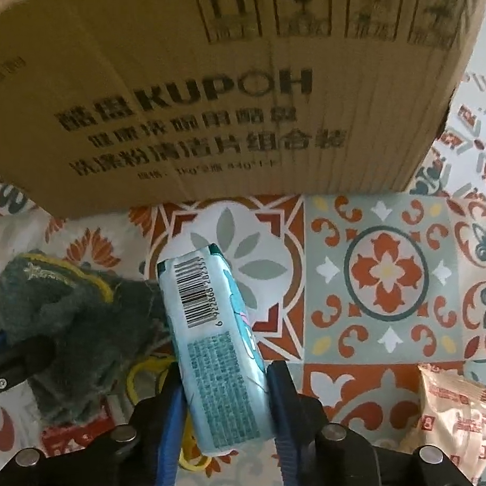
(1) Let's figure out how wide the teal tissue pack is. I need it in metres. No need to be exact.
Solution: Around 0.03 m.
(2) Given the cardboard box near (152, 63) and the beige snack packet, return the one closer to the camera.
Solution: The cardboard box.
